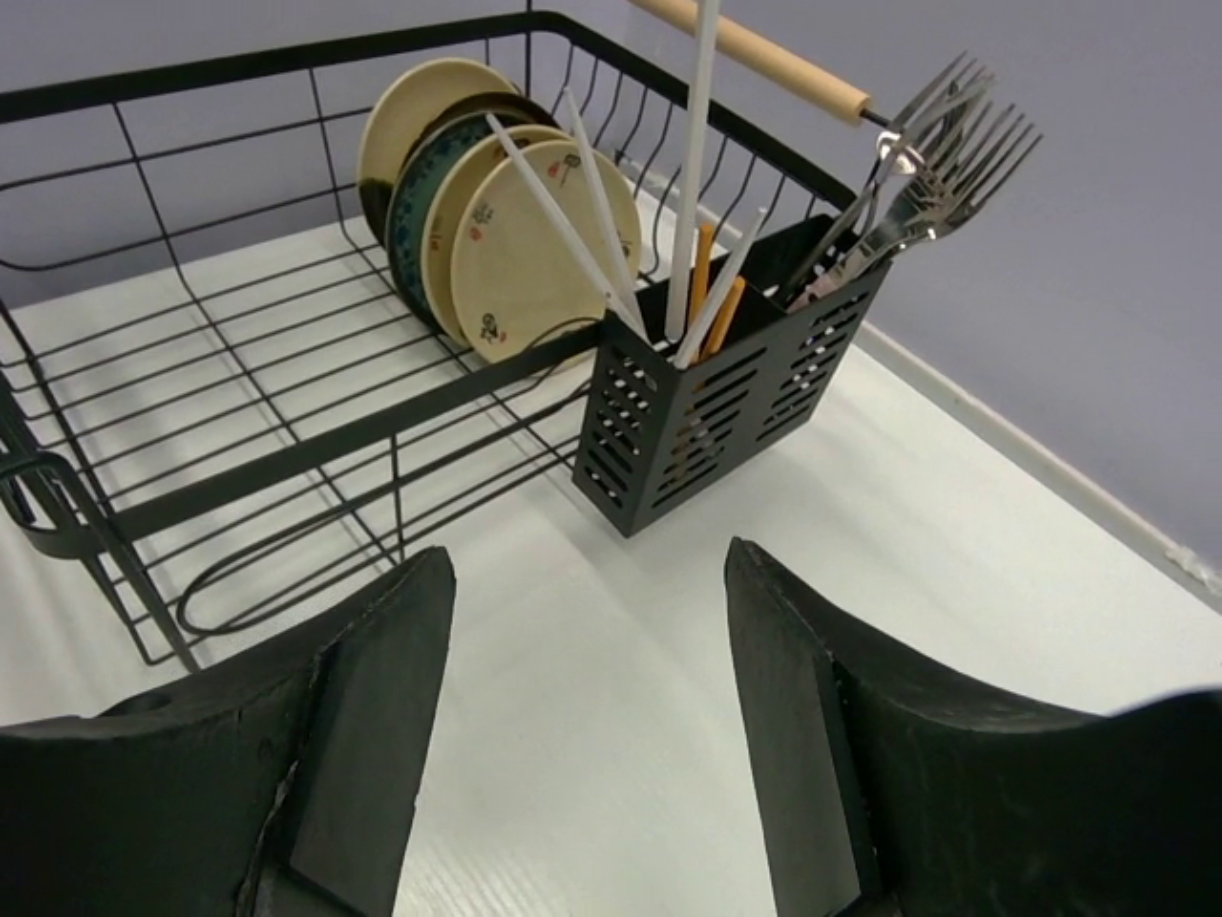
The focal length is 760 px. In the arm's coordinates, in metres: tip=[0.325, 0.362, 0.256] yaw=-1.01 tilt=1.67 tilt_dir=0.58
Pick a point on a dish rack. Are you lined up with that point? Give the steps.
Dish rack: at (231, 411)
Spot straight below the gripper: (530, 909)
Error right in the picture ≈ -0.205 m
Error up in the picture ≈ 0.261 m
Picture right, in the arm's axes = (cos(yaw), sin(yaw)) = (cos(-1.01), sin(-1.01)) = (0.532, -0.847)
Picture up, in the arm's axes = (-sin(yaw), cos(yaw)) = (0.847, 0.532)
Move = error right * picture right + error up * picture up = -0.205 * (0.532, -0.847) + 0.261 * (0.847, 0.532) = (0.112, 0.312) m
Goal = tip + move = (0.325, 0.362) + (0.112, 0.312) = (0.437, 0.674) m
Distance to move = sqrt(0.112^2 + 0.312^2) = 0.331 m
Lined up (within 0.02 m)? 0.331 >= 0.02, so no
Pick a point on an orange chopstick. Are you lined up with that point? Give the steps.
Orange chopstick: at (715, 342)
Spot straight below the gripper: (530, 909)
Error right in the picture ≈ 0.055 m
Error up in the picture ≈ 0.165 m
Picture right, in the arm's axes = (cos(yaw), sin(yaw)) = (cos(-1.01), sin(-1.01)) = (0.532, -0.847)
Picture up, in the arm's axes = (-sin(yaw), cos(yaw)) = (0.847, 0.532)
Move = error right * picture right + error up * picture up = 0.055 * (0.532, -0.847) + 0.165 * (0.847, 0.532) = (0.169, 0.041) m
Goal = tip + move = (0.325, 0.362) + (0.169, 0.041) = (0.494, 0.403) m
Distance to move = sqrt(0.169^2 + 0.041^2) = 0.174 m
Lined up (within 0.02 m)? 0.174 >= 0.02, so no
